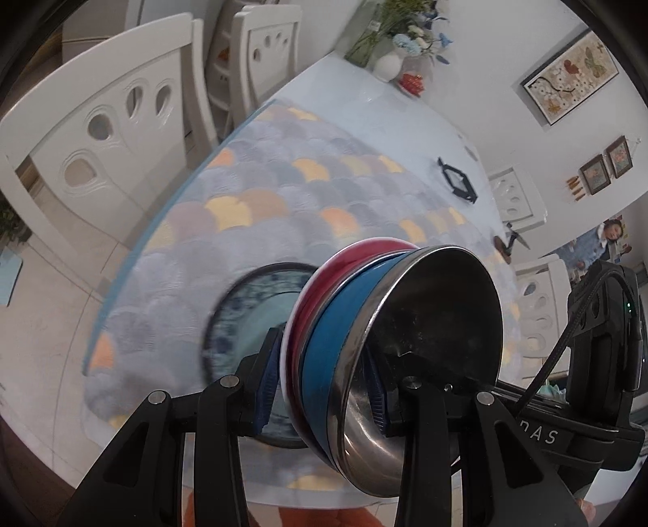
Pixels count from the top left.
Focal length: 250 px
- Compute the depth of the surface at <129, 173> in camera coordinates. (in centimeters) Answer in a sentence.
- Its depth is about 26.1 cm.
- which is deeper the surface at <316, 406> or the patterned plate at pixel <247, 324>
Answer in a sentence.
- It's the patterned plate at pixel <247, 324>.
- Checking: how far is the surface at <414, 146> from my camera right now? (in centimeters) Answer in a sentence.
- It's roughly 55.7 cm from the lens.
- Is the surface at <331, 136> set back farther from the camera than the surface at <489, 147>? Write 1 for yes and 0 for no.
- 0
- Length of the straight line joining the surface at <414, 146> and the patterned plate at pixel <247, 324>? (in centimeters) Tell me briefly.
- 59.1 cm
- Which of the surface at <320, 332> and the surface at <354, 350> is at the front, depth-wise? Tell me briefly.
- Closer: the surface at <354, 350>
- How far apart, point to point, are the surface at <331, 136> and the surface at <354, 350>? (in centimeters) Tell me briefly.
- Just about 41.1 cm.
